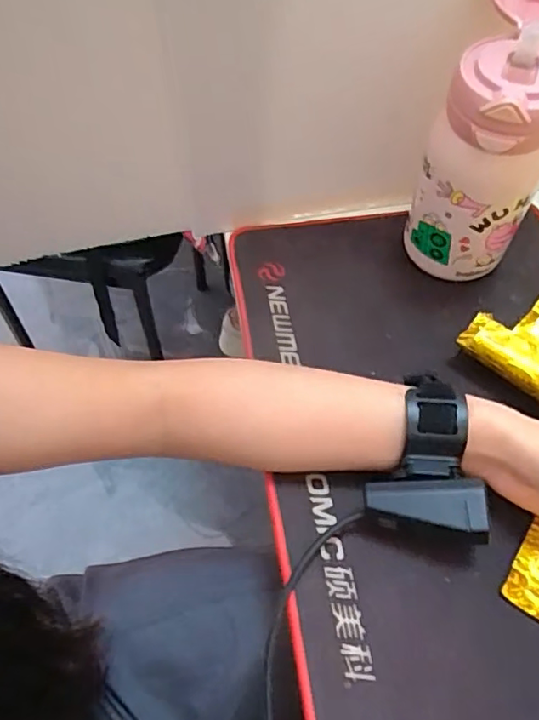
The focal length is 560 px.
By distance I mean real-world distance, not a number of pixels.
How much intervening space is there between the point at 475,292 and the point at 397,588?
0.843ft

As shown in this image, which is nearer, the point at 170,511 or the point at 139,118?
the point at 139,118

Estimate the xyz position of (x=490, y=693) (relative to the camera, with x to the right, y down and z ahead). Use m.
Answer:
(0.120, 0.180, 0.304)

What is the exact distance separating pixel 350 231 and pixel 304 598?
316 millimetres

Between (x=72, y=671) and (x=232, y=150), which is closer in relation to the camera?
(x=72, y=671)

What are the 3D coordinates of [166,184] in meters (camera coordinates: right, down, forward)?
(-0.080, -0.137, 0.434)

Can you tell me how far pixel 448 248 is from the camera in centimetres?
44.3

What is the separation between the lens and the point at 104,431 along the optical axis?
32.6 cm

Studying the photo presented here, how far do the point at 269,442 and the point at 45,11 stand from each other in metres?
0.26

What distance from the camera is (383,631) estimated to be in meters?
0.32

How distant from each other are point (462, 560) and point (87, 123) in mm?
370

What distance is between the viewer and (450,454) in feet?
1.10

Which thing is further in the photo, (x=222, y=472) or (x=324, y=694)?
(x=222, y=472)

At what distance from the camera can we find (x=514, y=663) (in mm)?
312

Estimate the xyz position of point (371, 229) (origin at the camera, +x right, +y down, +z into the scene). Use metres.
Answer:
(0.093, -0.119, 0.507)

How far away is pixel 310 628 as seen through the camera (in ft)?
1.06

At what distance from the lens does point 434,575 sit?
34.0 cm

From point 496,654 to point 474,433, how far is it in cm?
12.3

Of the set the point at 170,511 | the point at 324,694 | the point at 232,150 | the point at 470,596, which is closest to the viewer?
the point at 324,694

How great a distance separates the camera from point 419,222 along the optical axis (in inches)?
17.57

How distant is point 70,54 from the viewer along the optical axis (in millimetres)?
305

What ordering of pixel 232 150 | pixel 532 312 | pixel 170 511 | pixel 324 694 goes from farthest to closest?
pixel 170 511, pixel 532 312, pixel 232 150, pixel 324 694

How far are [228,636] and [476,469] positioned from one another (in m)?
0.21
